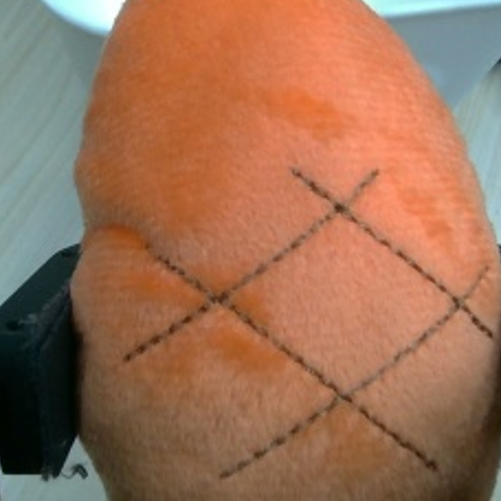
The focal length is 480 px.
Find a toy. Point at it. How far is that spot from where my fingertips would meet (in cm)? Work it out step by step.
Where the fingertips would meet: pixel (284, 269), depth ≈ 11.4 cm
Toy: pixel (284, 271), depth ≈ 6.1 cm
Forward = object depth - fingertip depth = 6.1 - 11.4 = -5.3 cm
Right of the fingertips ≈ -0.4 cm
Down from the fingertips ≈ -0.3 cm
Straight-line distance = sqrt(forward^2 + right^2 + down^2) = sqrt((-5.3)^2 + (-0.4)^2 + (-0.3)^2) = 5.3 cm
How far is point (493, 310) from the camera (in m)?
0.070
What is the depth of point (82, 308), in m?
0.071
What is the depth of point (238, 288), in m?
0.061
